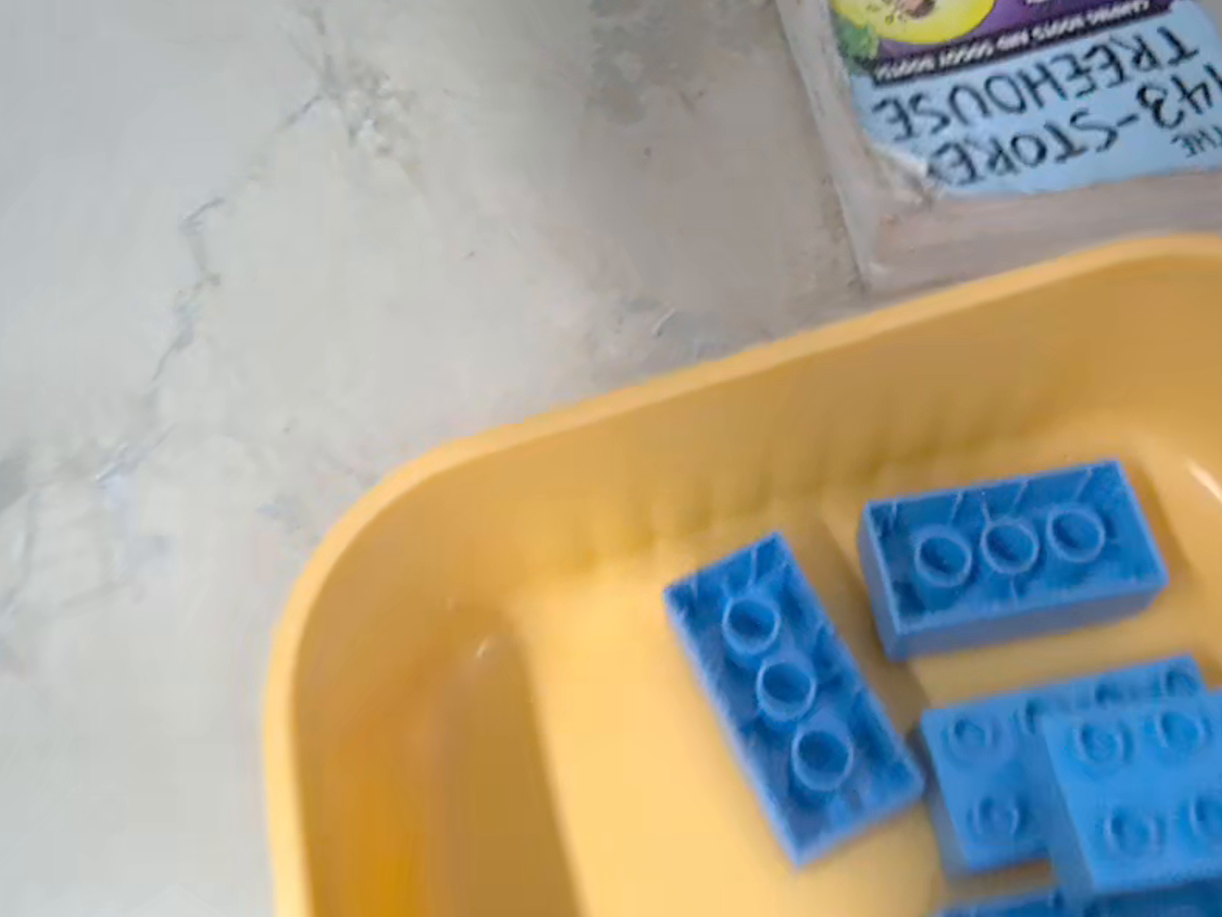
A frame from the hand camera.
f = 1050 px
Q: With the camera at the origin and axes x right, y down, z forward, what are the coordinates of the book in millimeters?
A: [113, -96, 308]
